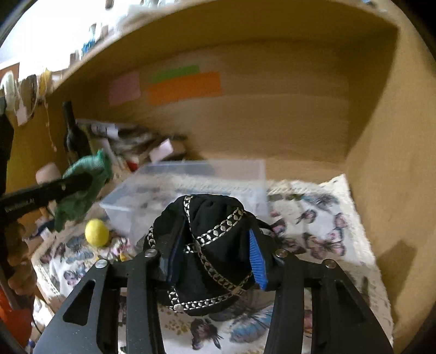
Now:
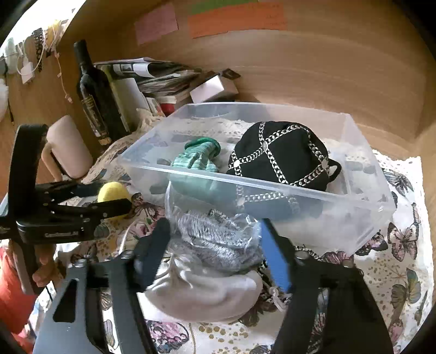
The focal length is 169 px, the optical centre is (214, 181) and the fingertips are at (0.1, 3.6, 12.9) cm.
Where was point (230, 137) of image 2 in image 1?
[178, 188]
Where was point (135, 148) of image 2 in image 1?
[110, 196]
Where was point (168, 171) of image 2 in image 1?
[134, 213]
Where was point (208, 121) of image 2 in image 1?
[162, 177]
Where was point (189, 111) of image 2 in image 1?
[148, 169]
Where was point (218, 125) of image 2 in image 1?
[169, 179]
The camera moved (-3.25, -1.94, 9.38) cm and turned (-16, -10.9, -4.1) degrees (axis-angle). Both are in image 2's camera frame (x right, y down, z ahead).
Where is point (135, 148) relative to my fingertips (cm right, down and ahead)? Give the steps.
Same point in image 1: (110, 196)
Lens distortion: too large to triangulate
Depth ≈ 18.0 cm
Right of the camera ≈ -9.3 cm
Down from the camera ≈ -3.9 cm
Offset = (right, down, depth) - fingertips = (-9.3, -3.9, 18.0) - (0.1, 3.6, 12.9) = (-9.4, -7.5, 5.1) cm
Would closing now pinch that exact spot? no
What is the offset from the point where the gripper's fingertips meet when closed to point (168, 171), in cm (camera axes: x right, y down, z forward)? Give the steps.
Same point in image 1: (134, 213)
Lens distortion: too large to triangulate
Depth ≈ 12.9 cm
Right of the camera = (x - centre x) · depth / focal length = (168 - 214) · 12.9 / 169 = -3.5 cm
Down from the camera = (y - centre y) · depth / focal length = (171 - 181) · 12.9 / 169 = -0.8 cm
Offset = (right, down, depth) - fingertips = (-3.5, -0.8, 12.9) - (0.1, 3.6, 12.9) = (-3.6, -4.4, 0.0) cm
Would closing now pinch that exact spot? no
